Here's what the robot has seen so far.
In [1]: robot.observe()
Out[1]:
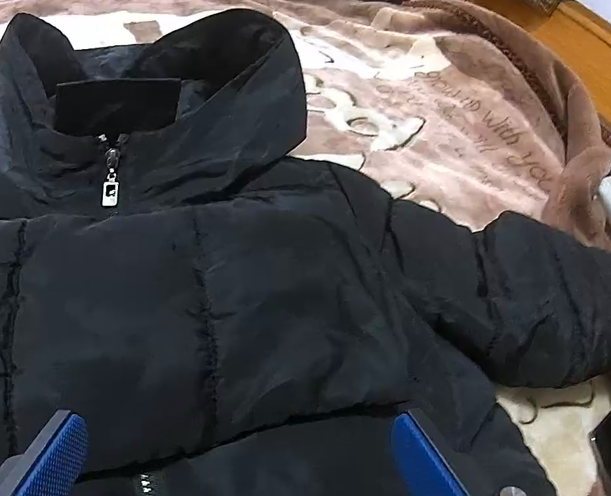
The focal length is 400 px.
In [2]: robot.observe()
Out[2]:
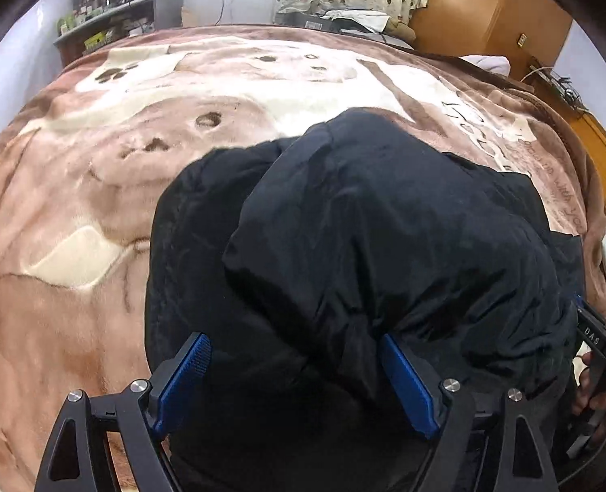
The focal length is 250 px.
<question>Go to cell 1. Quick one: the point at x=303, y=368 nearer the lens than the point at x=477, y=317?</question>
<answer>yes</answer>
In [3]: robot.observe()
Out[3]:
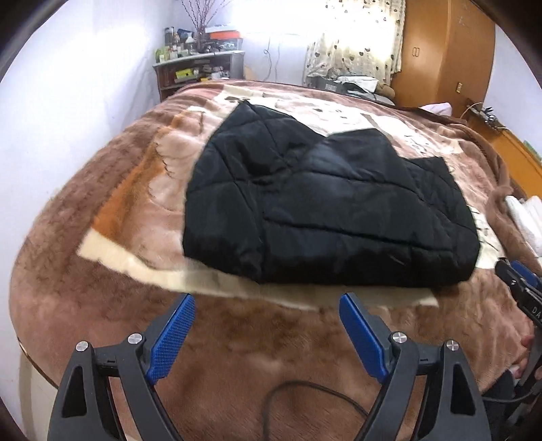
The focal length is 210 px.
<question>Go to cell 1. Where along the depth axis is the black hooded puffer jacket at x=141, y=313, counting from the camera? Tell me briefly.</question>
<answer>It's about 6.9 in away.</answer>
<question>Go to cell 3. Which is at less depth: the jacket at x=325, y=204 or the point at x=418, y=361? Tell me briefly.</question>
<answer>Closer: the point at x=418, y=361</answer>
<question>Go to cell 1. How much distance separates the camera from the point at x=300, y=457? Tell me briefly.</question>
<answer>Roughly 7.2 in from the viewpoint.</answer>
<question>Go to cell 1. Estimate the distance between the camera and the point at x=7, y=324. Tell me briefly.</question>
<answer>5.7 in, roughly.</answer>
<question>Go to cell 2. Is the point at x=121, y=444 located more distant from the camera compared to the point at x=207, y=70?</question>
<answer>no</answer>
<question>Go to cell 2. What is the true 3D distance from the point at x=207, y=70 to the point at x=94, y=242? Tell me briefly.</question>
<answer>Roughly 15.3 in.</answer>
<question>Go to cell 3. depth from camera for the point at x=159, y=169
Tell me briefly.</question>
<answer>The depth is 15.7 in.</answer>
